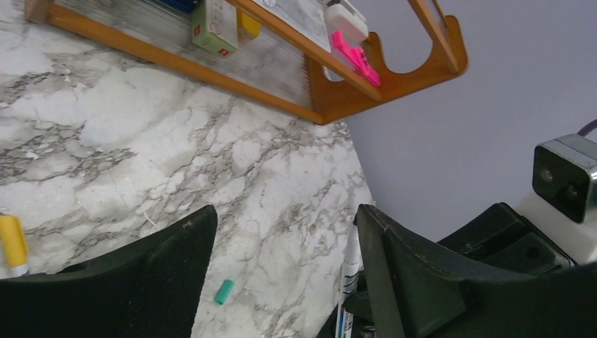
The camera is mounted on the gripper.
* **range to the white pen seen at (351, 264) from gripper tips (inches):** 2.6
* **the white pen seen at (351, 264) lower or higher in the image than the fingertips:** lower
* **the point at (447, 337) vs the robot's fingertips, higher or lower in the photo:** lower
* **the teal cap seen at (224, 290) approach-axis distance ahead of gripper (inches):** 2.1
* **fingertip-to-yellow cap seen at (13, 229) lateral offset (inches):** left by 8.8
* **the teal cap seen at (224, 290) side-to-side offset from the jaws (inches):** left by 3.5
